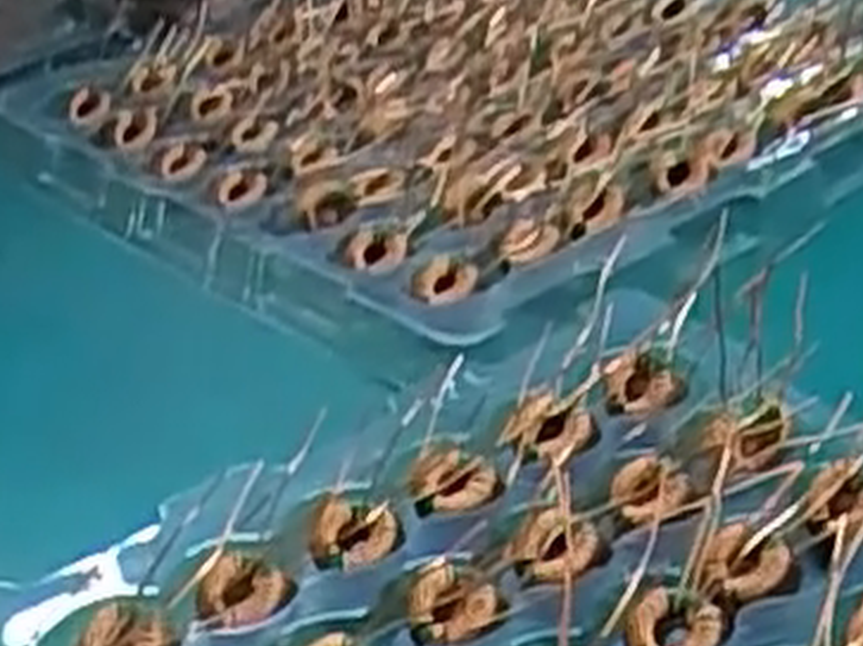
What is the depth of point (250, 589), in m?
0.37
